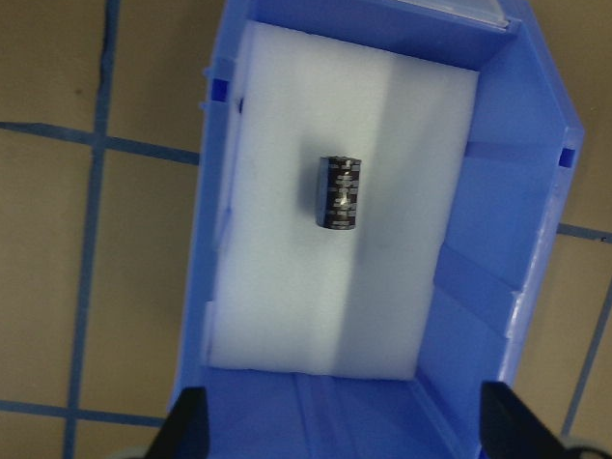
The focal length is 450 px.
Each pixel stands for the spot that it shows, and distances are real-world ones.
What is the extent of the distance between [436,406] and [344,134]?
0.229 metres

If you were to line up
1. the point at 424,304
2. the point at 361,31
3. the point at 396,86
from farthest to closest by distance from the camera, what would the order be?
the point at 424,304
the point at 396,86
the point at 361,31

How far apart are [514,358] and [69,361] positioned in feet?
1.156

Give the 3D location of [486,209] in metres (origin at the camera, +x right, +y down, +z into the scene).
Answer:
(0.132, -0.015, 0.323)

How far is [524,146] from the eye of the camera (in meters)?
0.291

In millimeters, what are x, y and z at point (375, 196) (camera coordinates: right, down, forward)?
(55, -26, 358)

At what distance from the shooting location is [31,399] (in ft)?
1.269

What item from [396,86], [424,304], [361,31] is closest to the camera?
[361,31]

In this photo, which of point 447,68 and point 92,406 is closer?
point 447,68

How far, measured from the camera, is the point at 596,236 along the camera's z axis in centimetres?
40.9

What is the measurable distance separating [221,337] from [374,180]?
179 mm

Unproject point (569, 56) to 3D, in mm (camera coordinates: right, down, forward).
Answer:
(221, -145, 369)

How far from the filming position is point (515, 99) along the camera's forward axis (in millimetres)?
304

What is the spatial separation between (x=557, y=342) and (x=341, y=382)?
0.219 metres

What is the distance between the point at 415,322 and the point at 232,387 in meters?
0.163

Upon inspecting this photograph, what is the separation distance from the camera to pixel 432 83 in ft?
1.131

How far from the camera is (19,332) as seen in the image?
1.224ft

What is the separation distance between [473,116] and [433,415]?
0.788 feet

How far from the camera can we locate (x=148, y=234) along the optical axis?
0.366 metres

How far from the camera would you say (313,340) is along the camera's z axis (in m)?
0.380

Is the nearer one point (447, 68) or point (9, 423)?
point (447, 68)

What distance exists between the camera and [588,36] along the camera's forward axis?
0.367 meters

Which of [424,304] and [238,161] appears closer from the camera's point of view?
[238,161]
